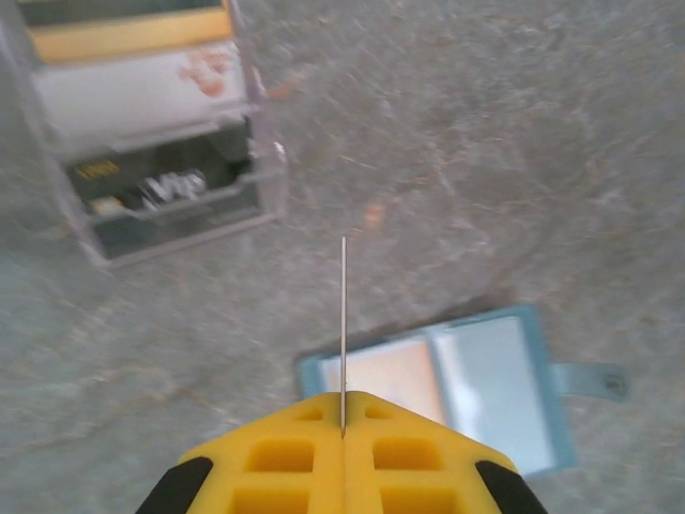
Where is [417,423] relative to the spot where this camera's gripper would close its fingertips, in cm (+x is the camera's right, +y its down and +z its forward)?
(1.3, -0.5, -1.8)

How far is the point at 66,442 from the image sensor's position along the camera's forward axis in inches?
8.12

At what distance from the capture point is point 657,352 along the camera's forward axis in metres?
0.323

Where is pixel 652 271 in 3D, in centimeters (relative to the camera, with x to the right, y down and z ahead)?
(25.4, 1.1, 33.6)

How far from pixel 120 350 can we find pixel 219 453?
182 millimetres

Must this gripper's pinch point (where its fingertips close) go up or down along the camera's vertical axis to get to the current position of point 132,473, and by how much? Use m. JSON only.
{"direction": "down", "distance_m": 0.075}

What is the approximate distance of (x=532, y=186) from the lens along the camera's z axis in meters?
0.315

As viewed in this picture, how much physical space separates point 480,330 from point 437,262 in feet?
0.168

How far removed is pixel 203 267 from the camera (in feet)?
0.783

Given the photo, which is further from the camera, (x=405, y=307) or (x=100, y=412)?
(x=405, y=307)

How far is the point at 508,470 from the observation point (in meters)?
0.061

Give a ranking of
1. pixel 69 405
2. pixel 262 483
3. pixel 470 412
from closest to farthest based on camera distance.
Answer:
pixel 262 483 → pixel 69 405 → pixel 470 412

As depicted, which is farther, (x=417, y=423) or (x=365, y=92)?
(x=365, y=92)

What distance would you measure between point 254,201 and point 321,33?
13.6 cm

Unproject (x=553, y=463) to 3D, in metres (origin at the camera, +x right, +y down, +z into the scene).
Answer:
(0.135, 0.128, 0.260)

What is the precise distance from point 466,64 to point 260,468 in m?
0.325

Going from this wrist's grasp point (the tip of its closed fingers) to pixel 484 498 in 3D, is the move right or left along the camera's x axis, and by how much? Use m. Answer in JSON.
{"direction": "right", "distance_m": 0.018}

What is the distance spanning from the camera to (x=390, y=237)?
275mm

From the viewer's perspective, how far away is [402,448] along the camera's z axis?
0.071 metres

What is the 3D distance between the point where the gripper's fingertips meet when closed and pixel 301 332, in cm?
15.7

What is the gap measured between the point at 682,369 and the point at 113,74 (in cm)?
43.2

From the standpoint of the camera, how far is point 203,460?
0.206ft

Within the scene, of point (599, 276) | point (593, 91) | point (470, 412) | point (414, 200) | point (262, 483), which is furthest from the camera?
point (593, 91)

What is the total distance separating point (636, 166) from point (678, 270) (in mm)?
92

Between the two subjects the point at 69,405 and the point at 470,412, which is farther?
the point at 470,412

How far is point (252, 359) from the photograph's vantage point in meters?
0.238

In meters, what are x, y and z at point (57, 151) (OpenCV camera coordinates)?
(-0.125, -0.048, 0.187)
